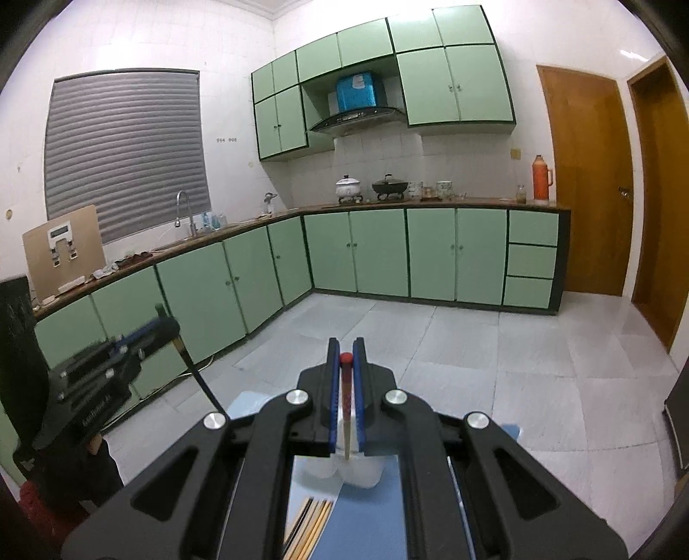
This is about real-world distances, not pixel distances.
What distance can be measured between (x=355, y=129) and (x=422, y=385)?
2.127 m

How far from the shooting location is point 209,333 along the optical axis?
4.999 ft

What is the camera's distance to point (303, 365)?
1.474m

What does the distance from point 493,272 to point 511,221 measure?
0.379 meters

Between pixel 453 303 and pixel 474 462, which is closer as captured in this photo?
pixel 474 462

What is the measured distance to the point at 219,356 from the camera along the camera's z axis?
1.627m

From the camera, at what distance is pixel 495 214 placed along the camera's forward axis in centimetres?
148.5

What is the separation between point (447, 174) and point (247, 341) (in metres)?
2.087

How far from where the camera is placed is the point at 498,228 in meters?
1.504

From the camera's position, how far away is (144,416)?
1.034 meters

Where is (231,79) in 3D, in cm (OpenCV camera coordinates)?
(-112.3, -199.5, 187.8)

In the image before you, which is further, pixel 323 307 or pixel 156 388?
pixel 323 307

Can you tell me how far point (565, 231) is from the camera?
1.246 meters

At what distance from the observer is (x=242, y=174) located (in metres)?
2.255

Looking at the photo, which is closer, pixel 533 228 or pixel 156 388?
pixel 156 388

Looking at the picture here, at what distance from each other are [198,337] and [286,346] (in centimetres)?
59.0

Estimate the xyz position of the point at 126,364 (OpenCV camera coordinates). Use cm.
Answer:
(-13.3, 5.1, 11.4)

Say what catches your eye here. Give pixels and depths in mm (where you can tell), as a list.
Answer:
- blue mat [370, 517]
- red-topped chopstick [345, 409]
- red flask [541, 178]: 1331 mm
